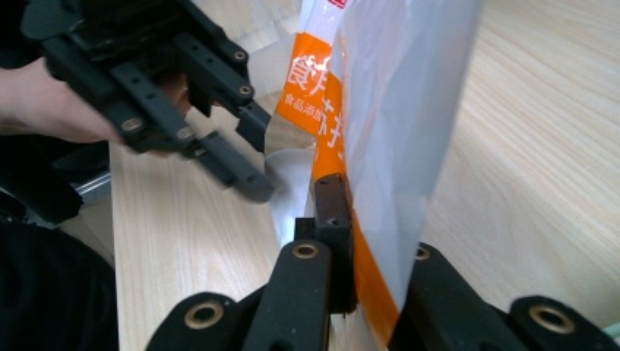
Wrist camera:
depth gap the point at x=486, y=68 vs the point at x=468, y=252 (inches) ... 3.1
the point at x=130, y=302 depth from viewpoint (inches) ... 8.5
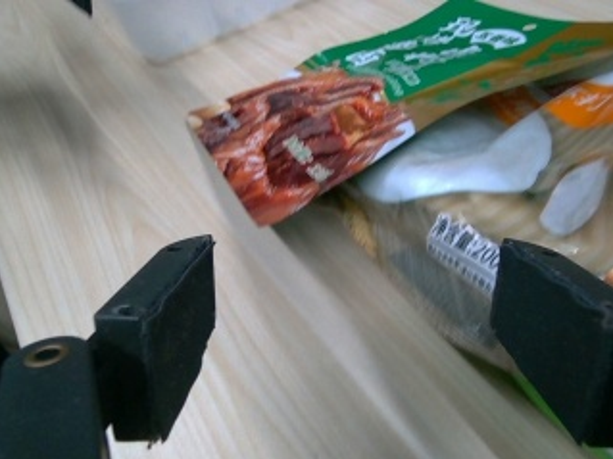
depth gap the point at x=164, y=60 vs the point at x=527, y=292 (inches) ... 9.3
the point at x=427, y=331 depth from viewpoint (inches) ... 6.6
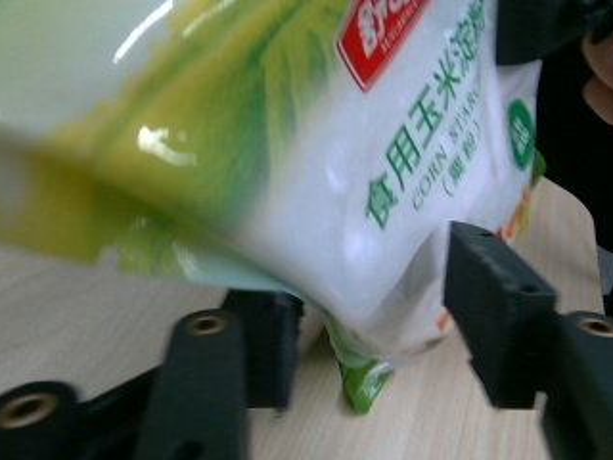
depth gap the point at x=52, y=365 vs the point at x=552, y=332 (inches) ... 2.8
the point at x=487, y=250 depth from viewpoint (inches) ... 3.4
